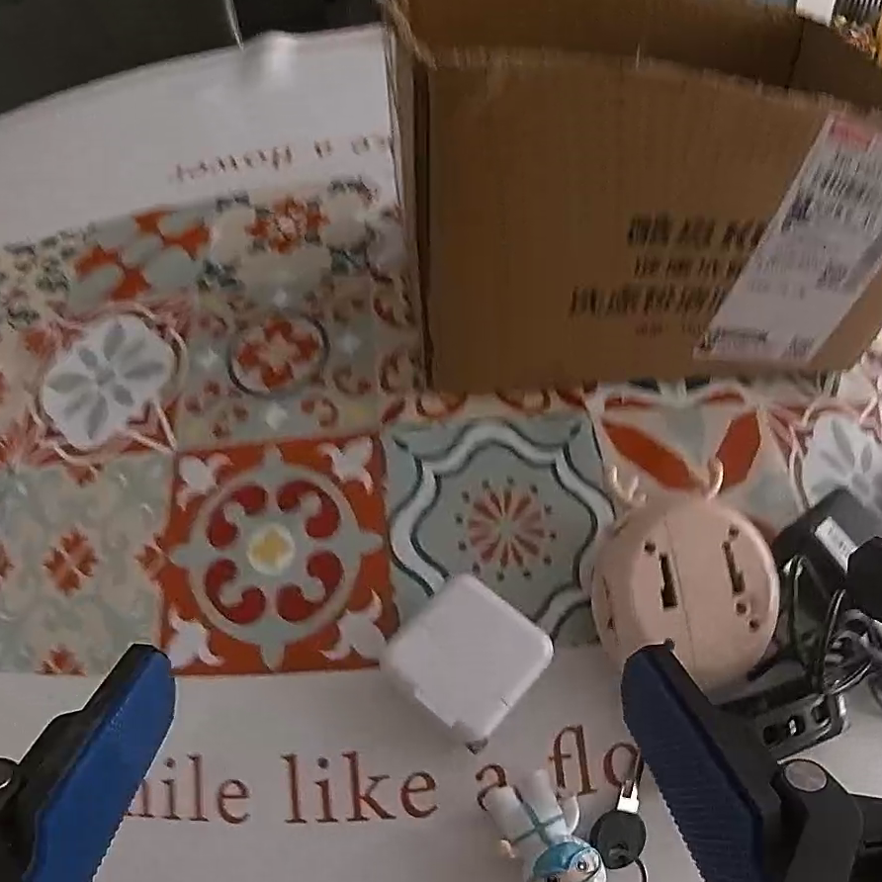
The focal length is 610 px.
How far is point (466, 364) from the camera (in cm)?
24.1
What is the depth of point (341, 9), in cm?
127.3
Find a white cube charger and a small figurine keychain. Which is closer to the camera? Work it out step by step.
White cube charger: pixel (467, 655), depth: about 18.6 cm
Small figurine keychain: pixel (566, 878), depth: about 15.3 cm
Comparison: 15.3 < 18.6
Closer: small figurine keychain
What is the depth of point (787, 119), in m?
0.13
